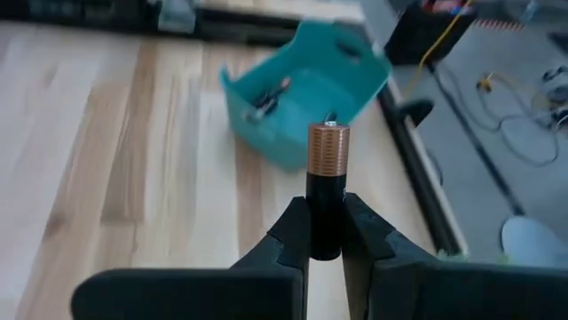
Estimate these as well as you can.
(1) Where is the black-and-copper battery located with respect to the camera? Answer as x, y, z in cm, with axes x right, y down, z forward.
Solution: (1.5, -0.8, 10.3)
